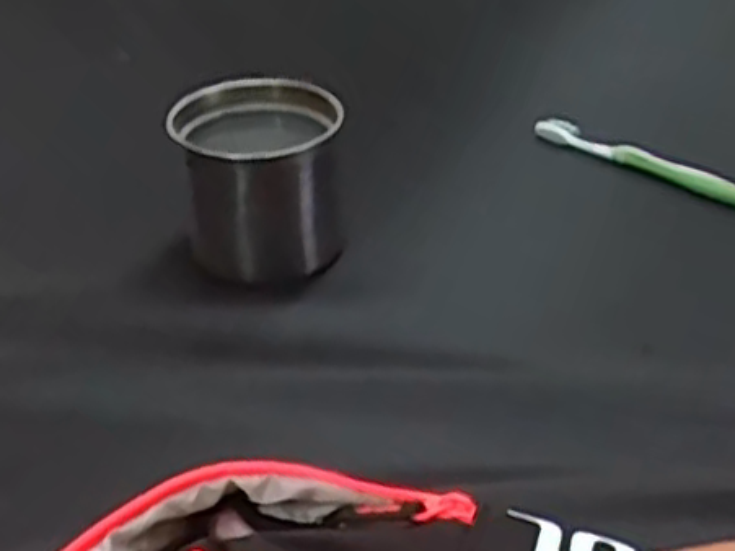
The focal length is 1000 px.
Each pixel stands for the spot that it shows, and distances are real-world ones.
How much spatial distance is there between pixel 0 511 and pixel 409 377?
0.21 m

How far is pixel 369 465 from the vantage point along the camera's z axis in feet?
1.59

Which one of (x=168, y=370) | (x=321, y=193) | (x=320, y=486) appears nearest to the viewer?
(x=320, y=486)

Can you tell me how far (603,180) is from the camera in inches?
30.38

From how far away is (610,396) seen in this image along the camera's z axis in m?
0.52

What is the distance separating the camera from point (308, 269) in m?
0.62

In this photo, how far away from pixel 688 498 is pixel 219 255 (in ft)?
1.00

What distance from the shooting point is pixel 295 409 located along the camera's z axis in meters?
0.51

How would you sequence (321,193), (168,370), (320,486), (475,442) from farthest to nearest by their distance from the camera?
(321,193)
(168,370)
(475,442)
(320,486)

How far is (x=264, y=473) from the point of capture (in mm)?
404

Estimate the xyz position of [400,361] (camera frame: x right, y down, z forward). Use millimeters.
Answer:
(17, 46, 531)

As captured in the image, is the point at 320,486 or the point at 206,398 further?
the point at 206,398

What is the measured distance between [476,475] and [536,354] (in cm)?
10.2

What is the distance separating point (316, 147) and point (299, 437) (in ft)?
0.58

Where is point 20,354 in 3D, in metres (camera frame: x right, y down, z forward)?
(-0.188, 0.043, 0.548)

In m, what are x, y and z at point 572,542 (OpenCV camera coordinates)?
(0.081, 0.105, 0.390)

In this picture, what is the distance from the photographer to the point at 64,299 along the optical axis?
0.60 meters

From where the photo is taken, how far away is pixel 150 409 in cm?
51.6

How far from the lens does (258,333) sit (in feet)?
1.87

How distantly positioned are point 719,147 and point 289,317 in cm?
61.4

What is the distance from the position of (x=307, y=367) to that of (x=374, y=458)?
0.237 ft

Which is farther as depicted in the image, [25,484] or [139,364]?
[139,364]

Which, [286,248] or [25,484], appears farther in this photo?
[286,248]
